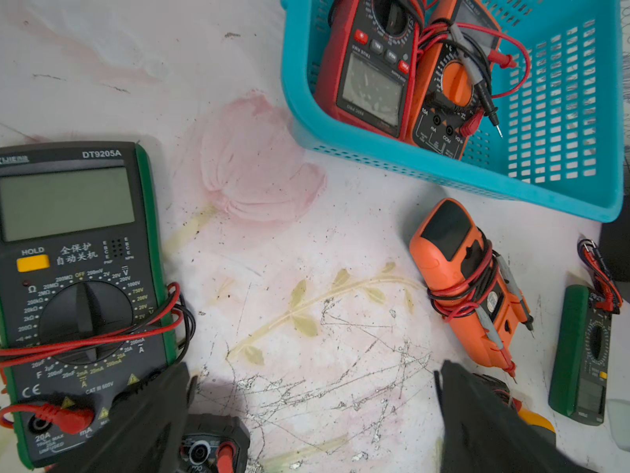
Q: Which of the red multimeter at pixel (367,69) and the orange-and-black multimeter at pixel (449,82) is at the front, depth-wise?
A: The closer one is the red multimeter.
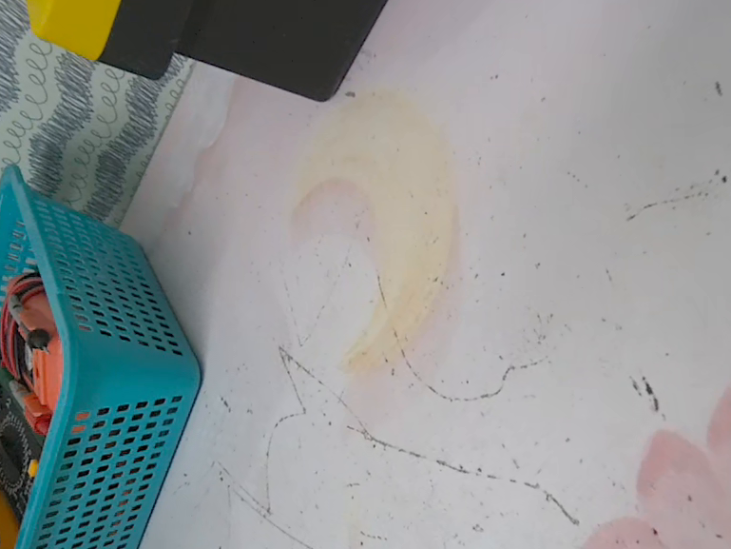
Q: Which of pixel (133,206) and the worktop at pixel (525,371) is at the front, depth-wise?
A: The closer one is the worktop at pixel (525,371).
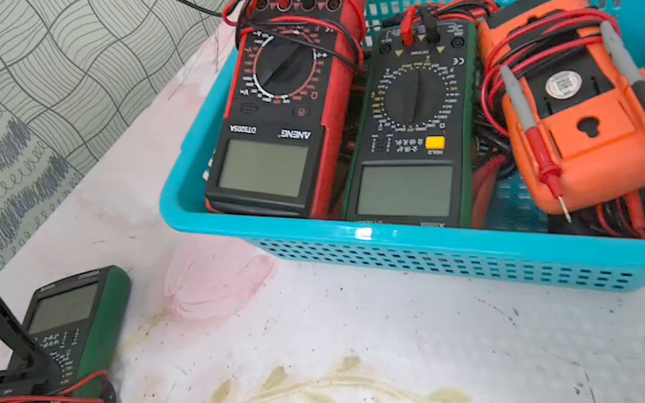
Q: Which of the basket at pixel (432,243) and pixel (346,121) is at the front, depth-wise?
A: The closer one is the basket at pixel (432,243).
